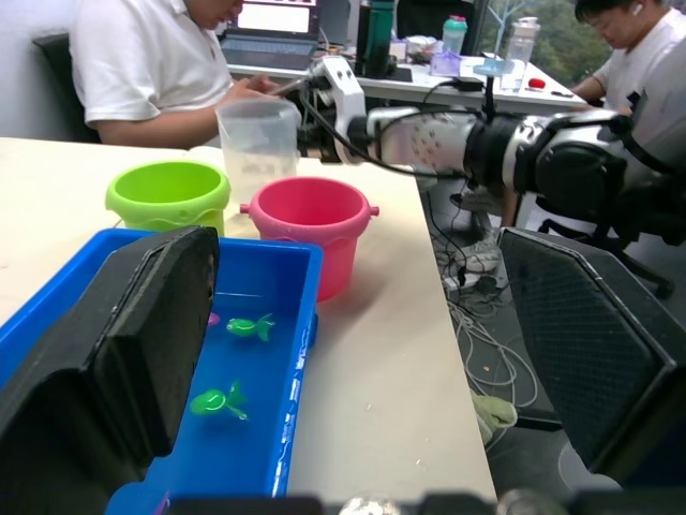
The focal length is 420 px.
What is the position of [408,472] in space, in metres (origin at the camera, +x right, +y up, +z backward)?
(0.043, -0.137, -0.266)

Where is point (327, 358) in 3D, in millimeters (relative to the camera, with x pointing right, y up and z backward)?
(-12, -83, -344)

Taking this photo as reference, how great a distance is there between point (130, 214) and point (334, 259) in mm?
183

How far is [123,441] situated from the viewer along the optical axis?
63 millimetres

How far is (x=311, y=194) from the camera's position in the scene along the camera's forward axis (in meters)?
0.40

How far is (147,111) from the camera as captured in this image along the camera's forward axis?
0.82 m

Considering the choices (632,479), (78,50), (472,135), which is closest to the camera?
(632,479)

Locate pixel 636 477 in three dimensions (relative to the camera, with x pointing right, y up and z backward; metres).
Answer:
(0.044, -0.033, -0.063)

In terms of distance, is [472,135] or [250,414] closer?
[250,414]

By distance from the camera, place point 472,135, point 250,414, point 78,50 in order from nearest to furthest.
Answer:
point 250,414, point 472,135, point 78,50

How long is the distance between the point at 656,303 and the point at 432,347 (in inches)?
12.28

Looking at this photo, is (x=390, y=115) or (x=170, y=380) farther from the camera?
(x=390, y=115)

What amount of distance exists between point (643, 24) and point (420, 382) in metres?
1.40

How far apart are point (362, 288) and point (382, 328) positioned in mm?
54

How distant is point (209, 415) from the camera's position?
0.892 feet

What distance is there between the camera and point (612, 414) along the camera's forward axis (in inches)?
2.49

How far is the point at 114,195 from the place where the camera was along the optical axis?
37.7 centimetres

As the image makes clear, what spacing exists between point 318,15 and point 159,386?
142.9 centimetres

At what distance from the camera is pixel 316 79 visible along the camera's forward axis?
0.43m

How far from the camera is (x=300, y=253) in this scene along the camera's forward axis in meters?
0.34

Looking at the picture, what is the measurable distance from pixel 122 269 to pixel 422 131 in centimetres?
36.8

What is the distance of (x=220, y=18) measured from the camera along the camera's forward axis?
3.173 ft

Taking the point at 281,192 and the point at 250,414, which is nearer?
the point at 250,414
